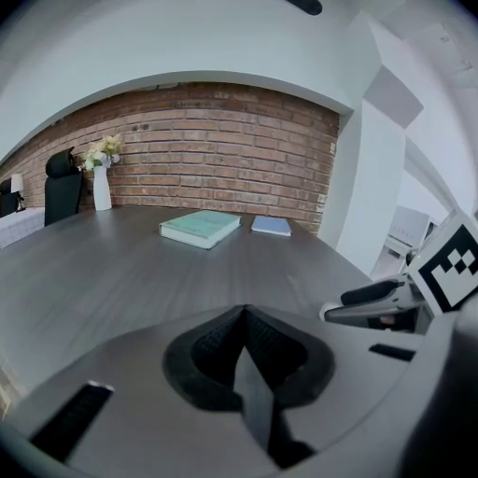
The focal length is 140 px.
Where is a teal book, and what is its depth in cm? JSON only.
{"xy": [201, 226], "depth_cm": 39.0}
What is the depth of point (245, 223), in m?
0.577
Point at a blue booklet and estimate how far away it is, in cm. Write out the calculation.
Location: (271, 224)
Edges: (252, 222), (290, 228)
Span in the image = √((290 − 252)² + (228 − 222)²) = 38 px
Actual span ≈ 16.0 cm
Distance from the camera = focal length × actual span ÷ span in the image = 140 × 16.0 ÷ 38 = 58.9 cm
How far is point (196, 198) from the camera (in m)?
0.712
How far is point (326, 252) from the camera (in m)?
0.399
